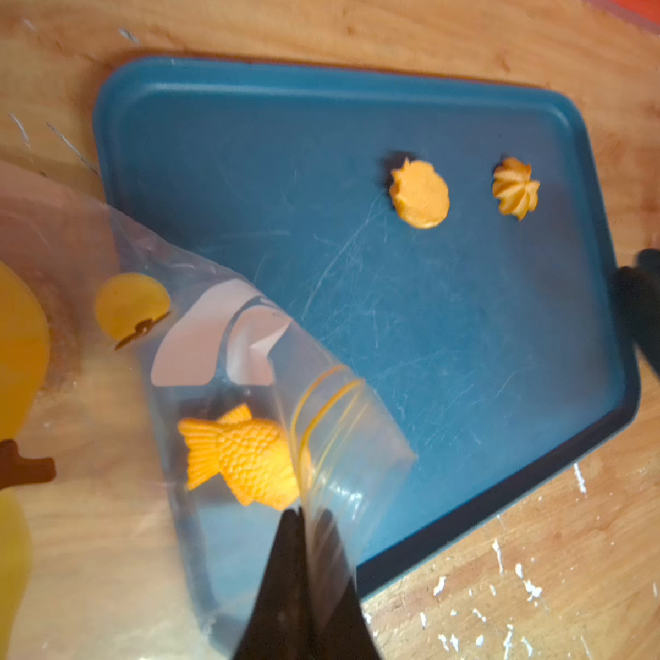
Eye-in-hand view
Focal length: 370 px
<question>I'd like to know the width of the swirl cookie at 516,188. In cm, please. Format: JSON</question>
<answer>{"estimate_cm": 3.5}</answer>
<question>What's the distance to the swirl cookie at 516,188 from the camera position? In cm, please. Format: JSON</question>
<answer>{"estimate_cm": 27.2}</answer>
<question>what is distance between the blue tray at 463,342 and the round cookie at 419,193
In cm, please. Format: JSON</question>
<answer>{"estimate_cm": 9.7}</answer>
